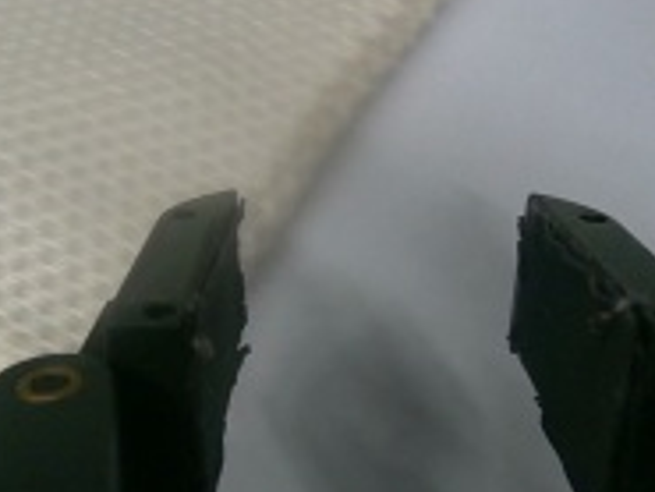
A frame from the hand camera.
Does the camera see the point at (359, 37) at a greater distance than the point at (522, 483)?
=> Yes.
Range to the point at (292, 366)? Use a full sentence.
=> Judging by eye, the point at (292, 366) is 0.126 metres from the camera.
closest to cam between the point at (196, 246) and the point at (426, 263)? Use a full sentence.
=> Looking at the point at (196, 246) and the point at (426, 263), what sits nearer the lens is the point at (196, 246).
